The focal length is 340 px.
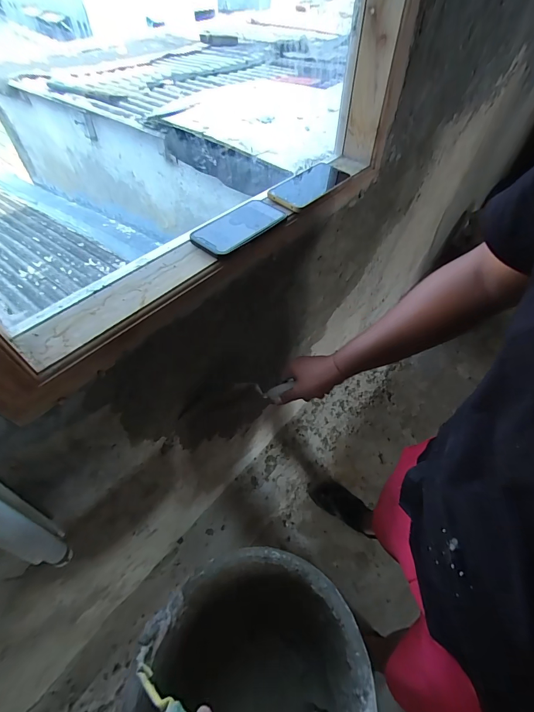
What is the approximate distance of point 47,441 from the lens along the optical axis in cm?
43.1

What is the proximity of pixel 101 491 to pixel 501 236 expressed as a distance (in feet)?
2.214

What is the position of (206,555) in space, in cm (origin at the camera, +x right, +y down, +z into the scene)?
(-19.2, 64.4, 111.5)

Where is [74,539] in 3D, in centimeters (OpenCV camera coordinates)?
(-33.2, 31.7, 60.9)

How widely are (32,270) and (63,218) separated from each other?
22.91 inches

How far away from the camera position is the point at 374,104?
599 mm

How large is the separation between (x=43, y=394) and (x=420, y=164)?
0.989 m

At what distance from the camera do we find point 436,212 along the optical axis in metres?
1.300

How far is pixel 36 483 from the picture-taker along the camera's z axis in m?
0.460

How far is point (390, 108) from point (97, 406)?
0.698m

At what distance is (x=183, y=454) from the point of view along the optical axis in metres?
0.766

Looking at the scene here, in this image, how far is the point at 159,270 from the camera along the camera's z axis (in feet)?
1.562

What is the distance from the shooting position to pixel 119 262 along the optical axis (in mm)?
2013

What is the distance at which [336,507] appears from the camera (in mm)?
1187

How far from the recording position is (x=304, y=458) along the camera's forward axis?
133.3cm

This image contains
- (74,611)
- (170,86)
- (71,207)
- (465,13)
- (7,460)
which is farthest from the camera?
(71,207)

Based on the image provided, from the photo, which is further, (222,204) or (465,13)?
(222,204)

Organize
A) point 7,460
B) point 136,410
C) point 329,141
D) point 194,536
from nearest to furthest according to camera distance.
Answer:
point 7,460, point 136,410, point 194,536, point 329,141

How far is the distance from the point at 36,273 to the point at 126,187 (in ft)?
2.361

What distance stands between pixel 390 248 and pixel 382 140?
19.98 inches

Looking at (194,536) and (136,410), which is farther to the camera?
(194,536)

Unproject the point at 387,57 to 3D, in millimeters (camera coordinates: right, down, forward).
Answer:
(200, -495, 542)

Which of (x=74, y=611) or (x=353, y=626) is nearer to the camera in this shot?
(x=353, y=626)
